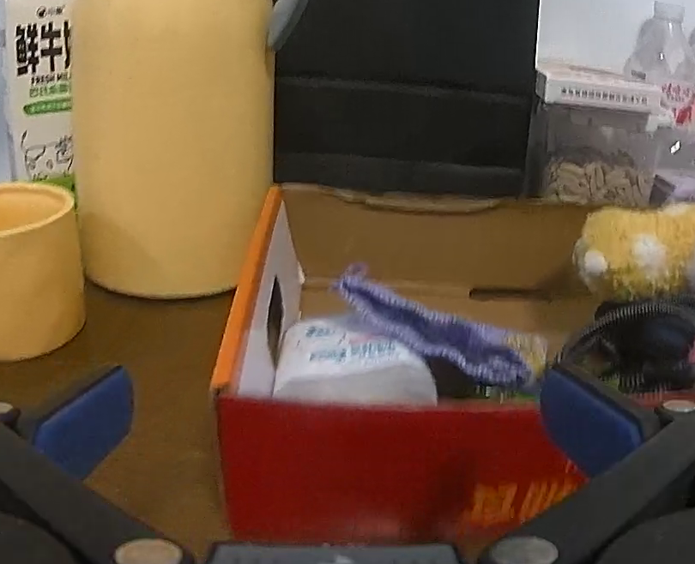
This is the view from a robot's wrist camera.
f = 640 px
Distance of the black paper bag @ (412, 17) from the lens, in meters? Close to 0.482 m.
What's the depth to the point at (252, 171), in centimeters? About 41.0 cm.
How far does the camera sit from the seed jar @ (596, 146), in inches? I'd estimate 19.8 in.
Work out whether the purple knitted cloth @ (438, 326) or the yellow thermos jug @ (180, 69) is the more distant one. The yellow thermos jug is further away.
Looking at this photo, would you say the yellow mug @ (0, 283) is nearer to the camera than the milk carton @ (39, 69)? Yep
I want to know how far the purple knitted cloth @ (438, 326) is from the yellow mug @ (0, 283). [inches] Around 8.8 in, point to point.
